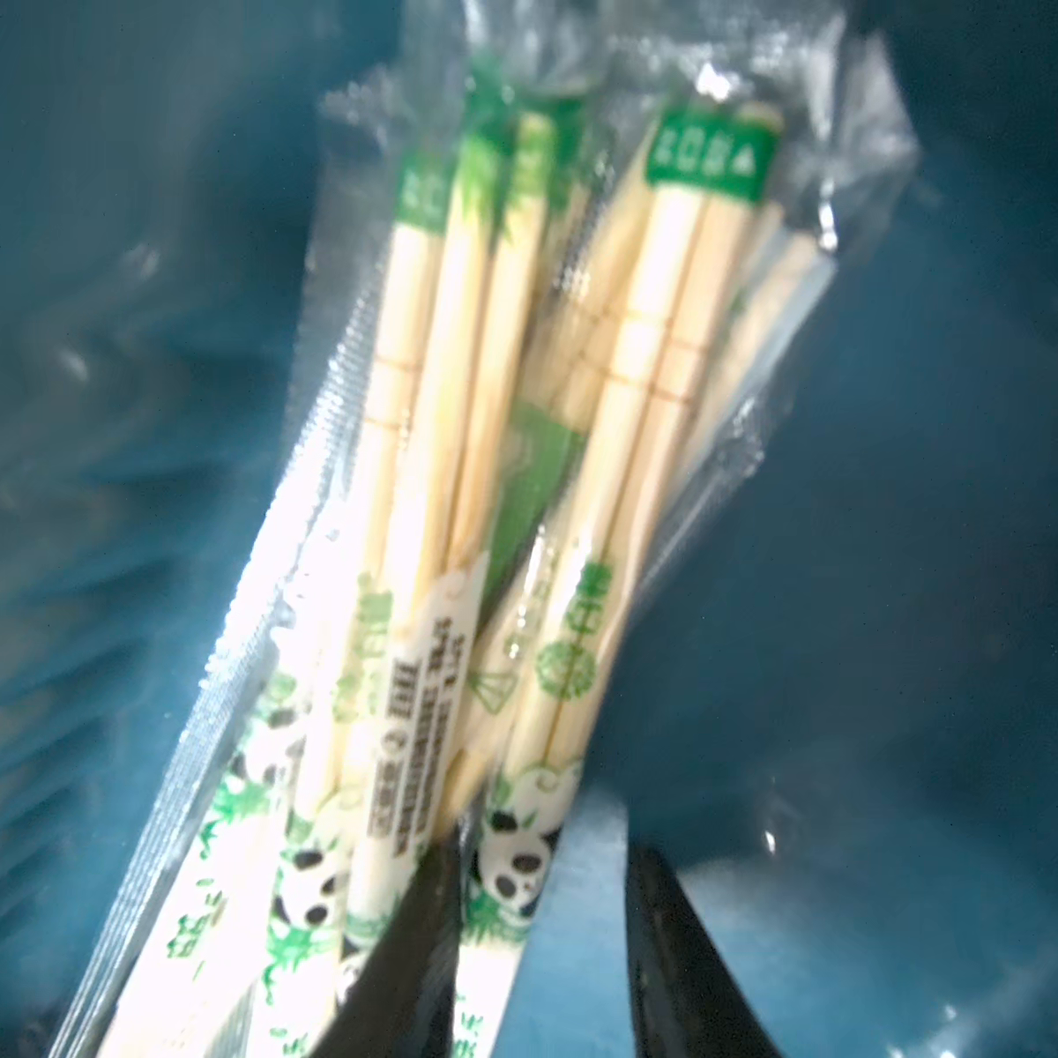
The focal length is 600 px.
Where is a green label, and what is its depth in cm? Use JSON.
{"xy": [712, 152], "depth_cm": 5.7}
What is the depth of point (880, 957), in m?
0.089
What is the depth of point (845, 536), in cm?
7.4
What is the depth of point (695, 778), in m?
0.087
